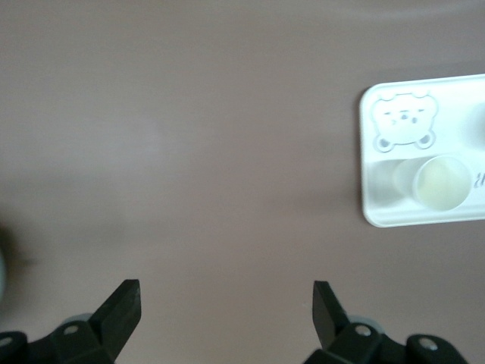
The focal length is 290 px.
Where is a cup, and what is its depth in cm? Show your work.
Pixel: (414, 181)
Endpoints: (432, 157), (432, 208)
Span in the image = 208 - 157 = 51 px
Real span: about 7.0 cm
Distance from the camera = focal length * real span / span in the image = 290 * 7.0 / 51 = 39.8 cm
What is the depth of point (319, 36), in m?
0.439
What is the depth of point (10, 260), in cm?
50.3
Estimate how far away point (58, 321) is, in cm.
51.7
